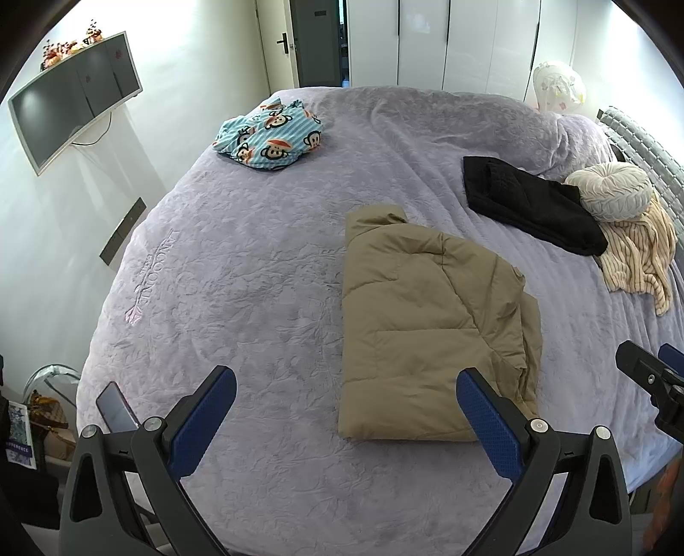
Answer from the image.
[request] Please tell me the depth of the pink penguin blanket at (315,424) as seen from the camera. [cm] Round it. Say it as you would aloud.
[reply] no pink penguin blanket visible
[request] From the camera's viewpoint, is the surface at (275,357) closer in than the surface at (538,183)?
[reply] yep
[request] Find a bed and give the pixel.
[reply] (238,266)
